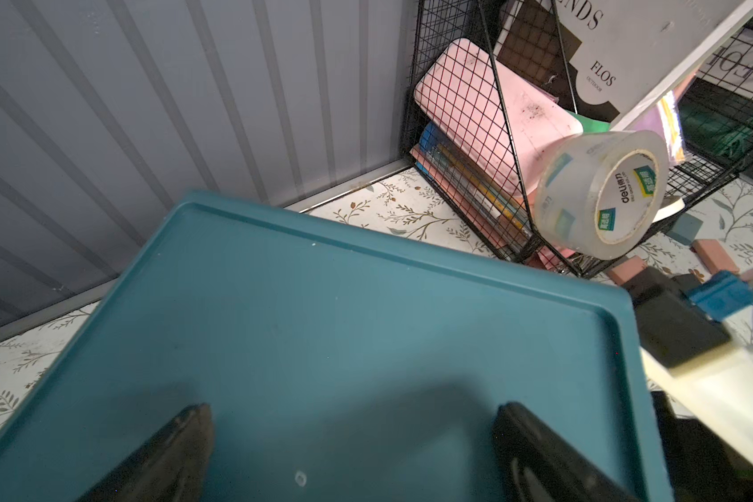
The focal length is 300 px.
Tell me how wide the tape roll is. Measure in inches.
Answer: ~4.5 in
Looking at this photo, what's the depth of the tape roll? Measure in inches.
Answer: ~9.9 in
